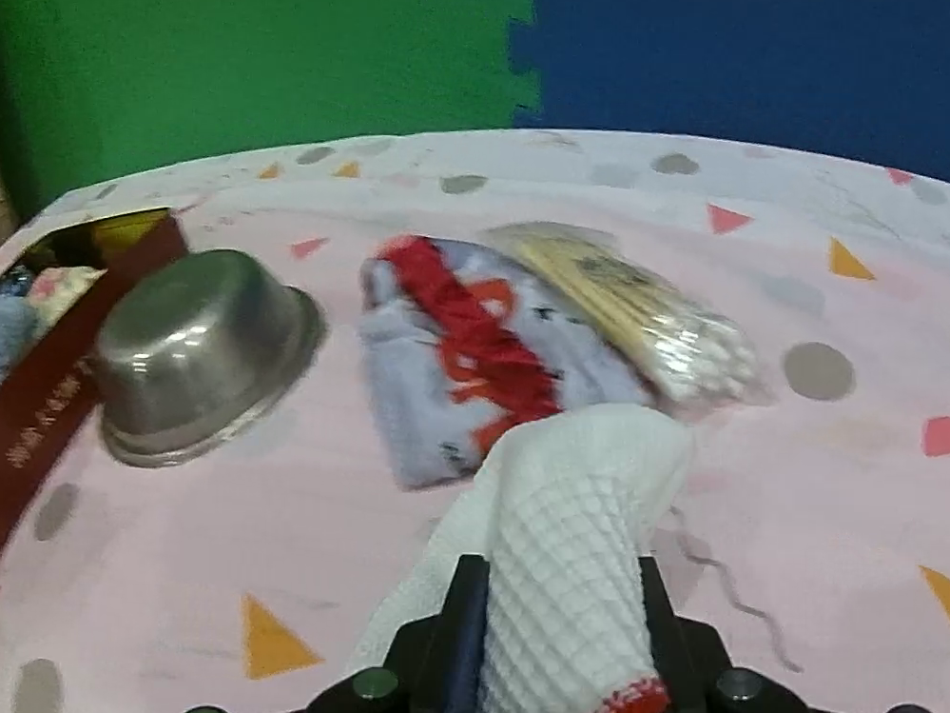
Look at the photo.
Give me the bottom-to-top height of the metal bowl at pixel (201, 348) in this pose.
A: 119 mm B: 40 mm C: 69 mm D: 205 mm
B
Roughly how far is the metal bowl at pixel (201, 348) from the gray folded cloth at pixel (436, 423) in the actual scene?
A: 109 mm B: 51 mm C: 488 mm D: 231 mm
A
